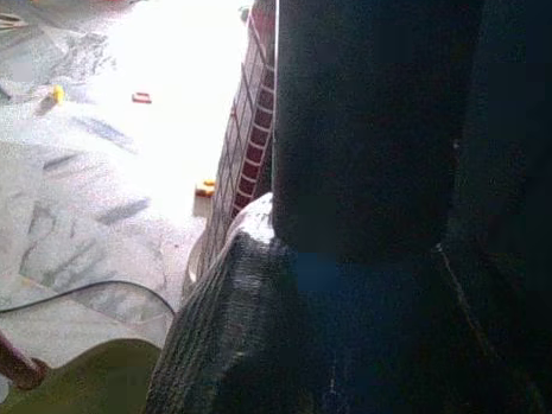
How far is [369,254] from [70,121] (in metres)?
1.368

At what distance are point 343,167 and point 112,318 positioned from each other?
880mm

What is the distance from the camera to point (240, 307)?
5.9 cm

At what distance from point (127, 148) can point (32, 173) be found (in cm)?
23.4

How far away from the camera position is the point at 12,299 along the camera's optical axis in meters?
0.853

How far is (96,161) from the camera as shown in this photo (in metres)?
1.181

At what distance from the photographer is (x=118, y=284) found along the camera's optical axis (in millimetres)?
919

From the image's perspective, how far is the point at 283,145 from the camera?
0.064 m

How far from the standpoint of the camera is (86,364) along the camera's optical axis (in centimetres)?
41.7

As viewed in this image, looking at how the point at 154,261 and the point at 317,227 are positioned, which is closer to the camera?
the point at 317,227

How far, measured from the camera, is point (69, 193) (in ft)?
3.515

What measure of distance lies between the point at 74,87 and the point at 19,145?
13.37 inches

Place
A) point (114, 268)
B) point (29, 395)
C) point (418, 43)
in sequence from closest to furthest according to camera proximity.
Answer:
point (418, 43) → point (29, 395) → point (114, 268)

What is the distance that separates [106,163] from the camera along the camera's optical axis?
1185 millimetres

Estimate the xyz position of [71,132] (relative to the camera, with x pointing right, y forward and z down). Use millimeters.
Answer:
(-519, 1255, -191)

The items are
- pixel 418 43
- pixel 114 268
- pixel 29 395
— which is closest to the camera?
pixel 418 43

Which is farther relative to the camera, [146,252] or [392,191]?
[146,252]

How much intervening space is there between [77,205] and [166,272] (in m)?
0.261

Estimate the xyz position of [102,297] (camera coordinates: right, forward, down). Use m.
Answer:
(-0.310, 0.893, 0.162)

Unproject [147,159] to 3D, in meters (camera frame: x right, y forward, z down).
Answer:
(-0.320, 1.231, -0.120)

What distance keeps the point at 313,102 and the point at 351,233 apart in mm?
17

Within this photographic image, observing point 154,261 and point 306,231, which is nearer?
point 306,231

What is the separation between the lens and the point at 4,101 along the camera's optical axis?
1292 millimetres
